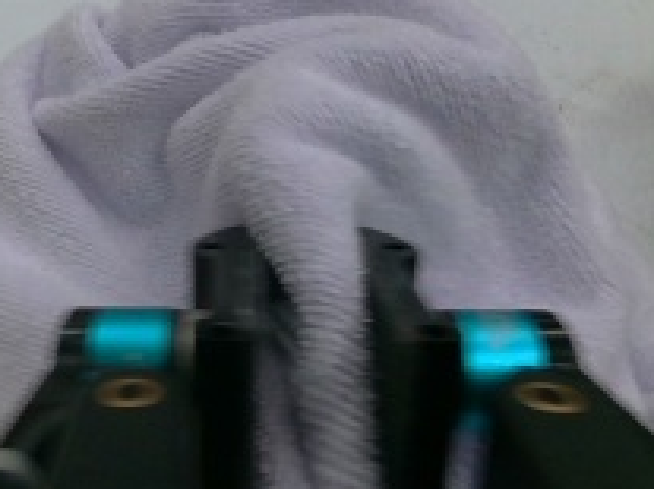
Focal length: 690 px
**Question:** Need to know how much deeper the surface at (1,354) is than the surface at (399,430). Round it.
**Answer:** 3 cm.

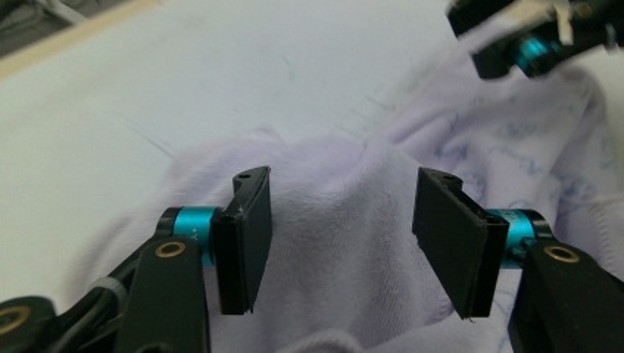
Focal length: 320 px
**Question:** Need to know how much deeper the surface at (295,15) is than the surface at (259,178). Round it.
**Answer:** 23 cm.

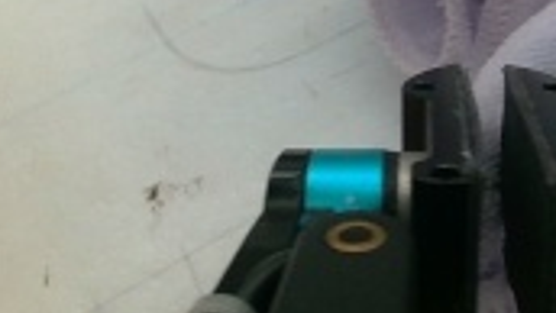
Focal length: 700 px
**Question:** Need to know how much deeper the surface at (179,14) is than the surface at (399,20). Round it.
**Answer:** 5 cm.

